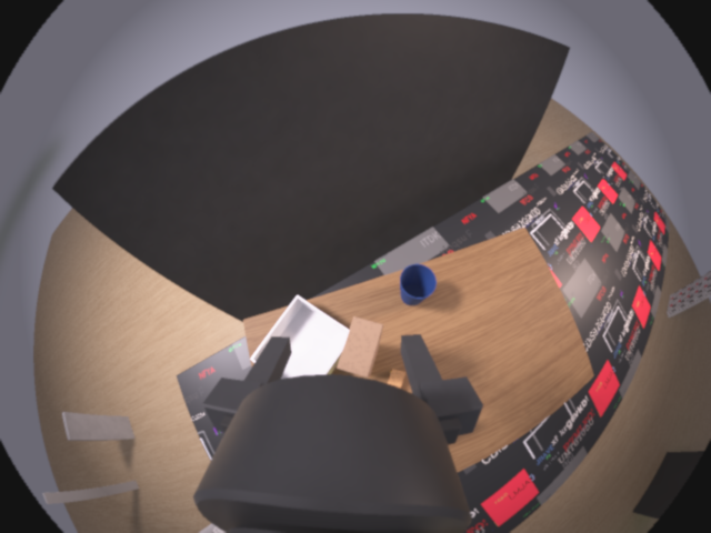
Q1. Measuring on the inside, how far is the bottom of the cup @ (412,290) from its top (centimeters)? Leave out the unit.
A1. 6.7

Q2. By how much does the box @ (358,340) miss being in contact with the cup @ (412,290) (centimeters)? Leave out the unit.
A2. 8.1

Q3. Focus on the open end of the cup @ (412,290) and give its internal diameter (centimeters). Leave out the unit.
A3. 5.6

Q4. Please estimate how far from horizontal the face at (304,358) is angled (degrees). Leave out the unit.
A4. 0

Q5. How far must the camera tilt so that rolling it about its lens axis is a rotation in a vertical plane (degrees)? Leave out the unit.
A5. 64

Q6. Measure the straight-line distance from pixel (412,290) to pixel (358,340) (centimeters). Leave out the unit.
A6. 23.3

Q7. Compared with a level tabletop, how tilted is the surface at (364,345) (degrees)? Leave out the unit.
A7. 0

